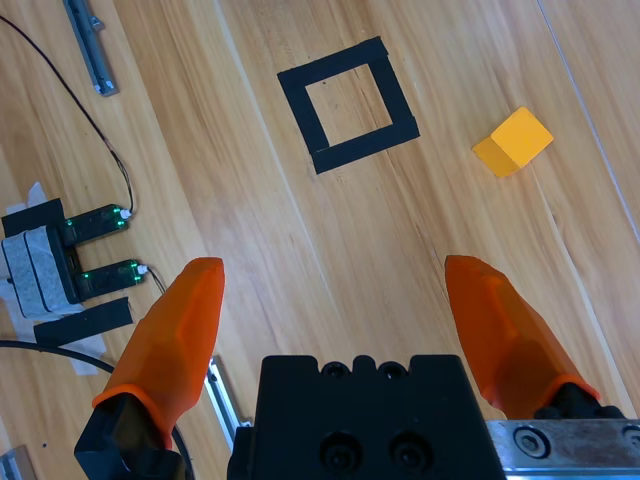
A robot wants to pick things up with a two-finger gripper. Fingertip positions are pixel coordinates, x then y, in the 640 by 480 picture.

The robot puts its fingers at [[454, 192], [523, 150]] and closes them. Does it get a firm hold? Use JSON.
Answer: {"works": false, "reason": "finger_hits_object"}

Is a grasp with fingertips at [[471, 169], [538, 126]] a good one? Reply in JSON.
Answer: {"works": true}

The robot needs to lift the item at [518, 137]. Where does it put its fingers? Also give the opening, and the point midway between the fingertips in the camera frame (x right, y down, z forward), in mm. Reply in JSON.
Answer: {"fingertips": [[461, 139], [545, 156]], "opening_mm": 79, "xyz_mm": [165, -90, 351]}

